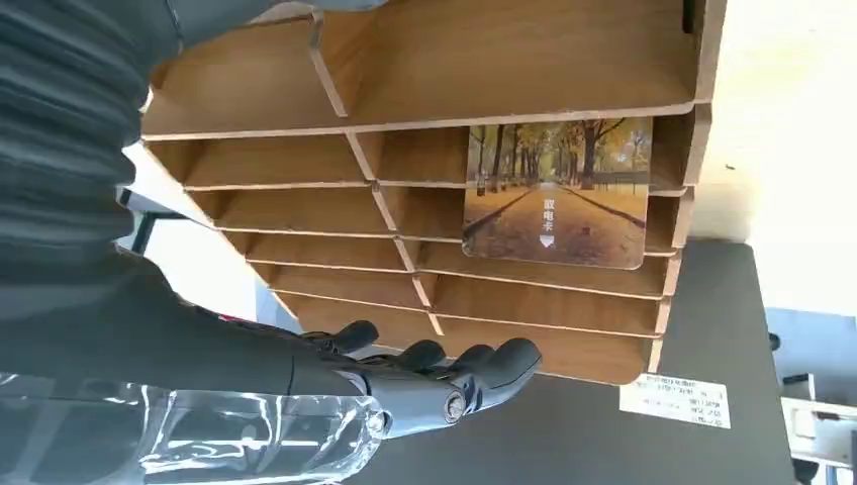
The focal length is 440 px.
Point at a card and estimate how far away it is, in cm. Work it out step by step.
Pixel: (558, 174)
Opposite edges: (467, 182), (646, 194)
Size in the image = √((646 - 467)² + (194 - 182)²) = 179 px
Physical size ≈ 5.3 cm
Distance = focal length · physical size / size in the image = 440 · 5.3 / 179 = 13.0 cm
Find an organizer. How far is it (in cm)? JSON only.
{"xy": [310, 115], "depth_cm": 14.5}
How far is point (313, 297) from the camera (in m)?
0.256
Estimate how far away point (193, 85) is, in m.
0.175
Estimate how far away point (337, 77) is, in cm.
13.1
